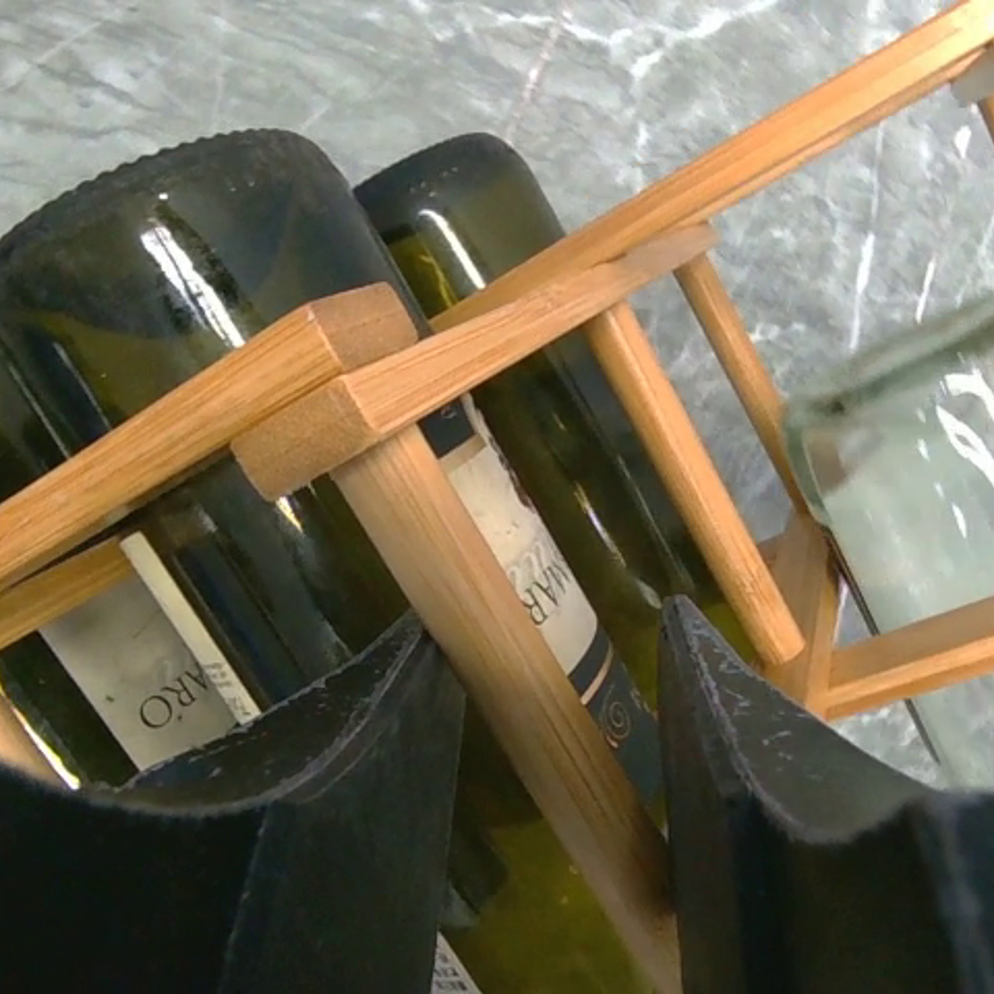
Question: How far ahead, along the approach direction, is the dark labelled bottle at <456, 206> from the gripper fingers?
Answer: 9.8 cm.

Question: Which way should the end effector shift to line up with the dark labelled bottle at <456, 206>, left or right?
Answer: Left.

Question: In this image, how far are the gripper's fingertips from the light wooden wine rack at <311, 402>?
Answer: 5.8 cm.

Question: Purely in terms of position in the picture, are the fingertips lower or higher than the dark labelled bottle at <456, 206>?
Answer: Lower.

